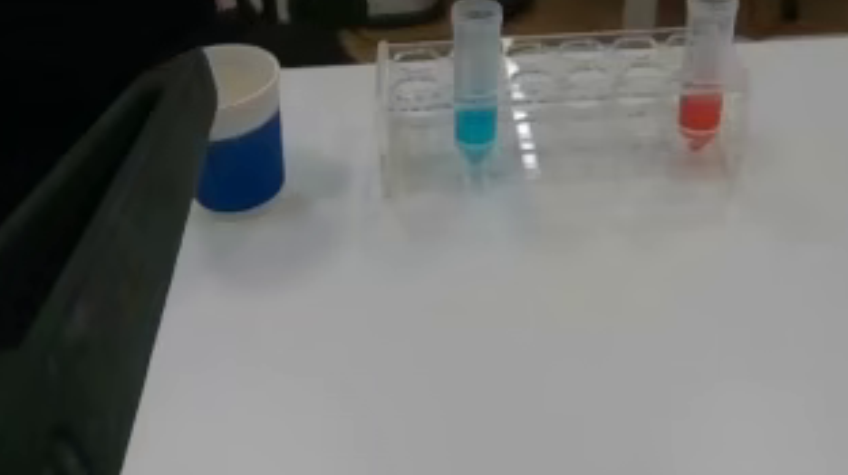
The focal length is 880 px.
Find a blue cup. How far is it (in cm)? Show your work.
Pixel: (240, 180)
Edge pixels: (240, 47), (240, 213)
Size in pixels = 213 - 47 = 166 px
Actual size: about 10.4 cm
Distance from the camera = focal length * actual size / size in pixels = 880 * 10.4 / 166 = 55.1 cm
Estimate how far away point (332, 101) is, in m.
0.67
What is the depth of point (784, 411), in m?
0.43
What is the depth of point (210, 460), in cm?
41.6
